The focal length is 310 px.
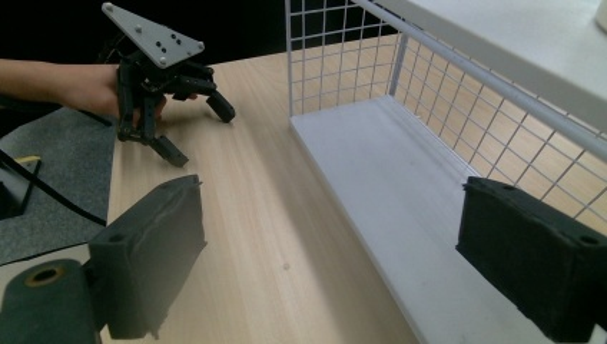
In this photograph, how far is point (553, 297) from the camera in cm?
6.6

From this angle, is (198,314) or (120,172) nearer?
(198,314)

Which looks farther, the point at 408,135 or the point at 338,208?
the point at 408,135

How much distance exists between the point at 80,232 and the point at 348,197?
3.858ft

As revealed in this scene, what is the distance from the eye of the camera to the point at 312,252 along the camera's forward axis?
0.28 m

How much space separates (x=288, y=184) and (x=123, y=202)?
6.81 inches

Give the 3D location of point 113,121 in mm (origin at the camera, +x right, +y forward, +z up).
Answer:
(-920, 1508, 252)

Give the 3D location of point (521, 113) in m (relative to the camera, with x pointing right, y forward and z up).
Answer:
(0.306, 0.429, 0.082)

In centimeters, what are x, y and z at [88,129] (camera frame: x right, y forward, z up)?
(-103.6, 149.2, 20.9)

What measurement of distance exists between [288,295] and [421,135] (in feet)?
0.82

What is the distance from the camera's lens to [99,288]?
63 millimetres

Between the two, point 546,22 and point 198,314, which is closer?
point 546,22

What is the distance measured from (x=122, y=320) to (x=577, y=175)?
1.449 feet

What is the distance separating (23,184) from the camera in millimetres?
1250

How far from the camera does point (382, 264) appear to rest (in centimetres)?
25.5

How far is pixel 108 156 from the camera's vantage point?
135.8 centimetres

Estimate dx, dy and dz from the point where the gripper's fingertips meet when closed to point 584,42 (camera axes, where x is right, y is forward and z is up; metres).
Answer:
(0.096, 0.002, 0.057)

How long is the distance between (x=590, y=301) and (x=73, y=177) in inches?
62.19

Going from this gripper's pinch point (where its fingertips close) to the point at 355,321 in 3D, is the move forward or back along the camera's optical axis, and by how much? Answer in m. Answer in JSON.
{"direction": "forward", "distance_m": 0.124}

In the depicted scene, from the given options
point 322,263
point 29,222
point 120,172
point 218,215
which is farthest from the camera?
point 29,222

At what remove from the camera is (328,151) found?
1.173 feet

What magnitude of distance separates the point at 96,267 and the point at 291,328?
0.652ft

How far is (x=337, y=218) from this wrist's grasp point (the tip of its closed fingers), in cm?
19.8

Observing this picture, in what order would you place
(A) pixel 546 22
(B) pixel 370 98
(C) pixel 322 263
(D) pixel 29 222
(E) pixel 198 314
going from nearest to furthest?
(A) pixel 546 22, (E) pixel 198 314, (C) pixel 322 263, (B) pixel 370 98, (D) pixel 29 222

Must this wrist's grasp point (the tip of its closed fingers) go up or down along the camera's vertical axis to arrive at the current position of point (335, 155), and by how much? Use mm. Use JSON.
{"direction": "up", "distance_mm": 28}

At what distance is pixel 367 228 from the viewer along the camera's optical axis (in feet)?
0.92

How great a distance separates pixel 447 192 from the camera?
31.2 cm
